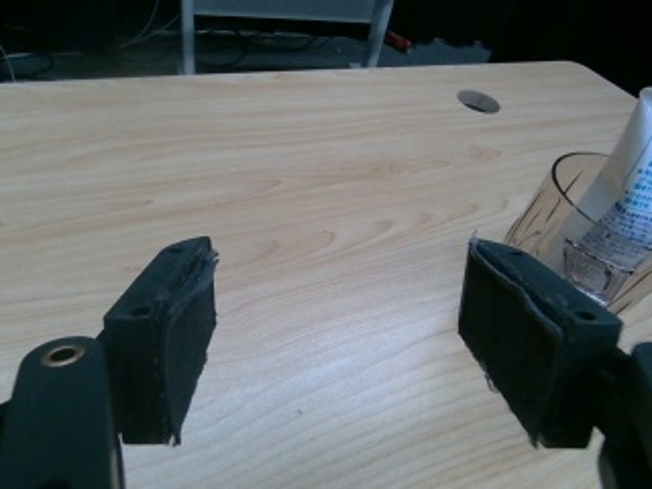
How far does the mug seen at (575, 239) lie from the point of view of this shot?
A. 22 centimetres
B. 33 centimetres
C. 15 centimetres
D. 50 centimetres
A
Guess how far pixel (573, 341) is from the lens.
A. 7 centimetres
B. 2 centimetres
C. 3 centimetres
D. 5 centimetres
A
How far are pixel (353, 304) and the mug seen at (575, 239) from each other?
A. 13 centimetres
B. 27 centimetres
A
what is distance between pixel (628, 204) and pixel (475, 106)
A. 10 centimetres
B. 15 centimetres
C. 22 centimetres
D. 32 centimetres
D
Estimate depth: pixel (353, 304).
A. 28 centimetres
B. 16 centimetres
A
